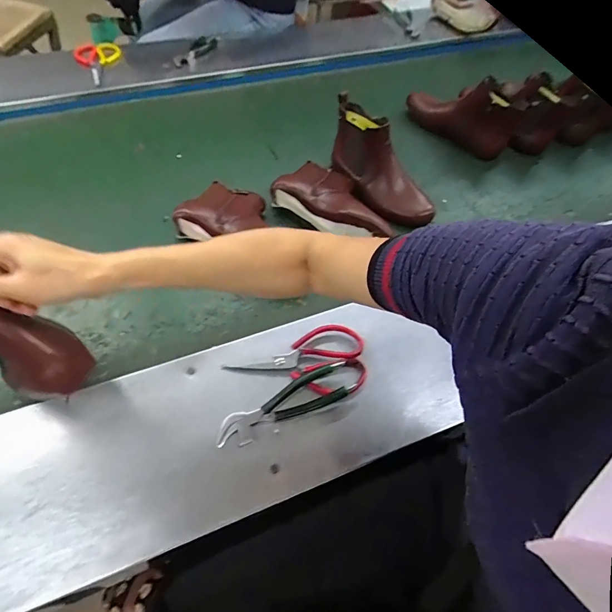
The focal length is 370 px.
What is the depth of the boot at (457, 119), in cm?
86.2
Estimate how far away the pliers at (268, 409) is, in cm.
51.1
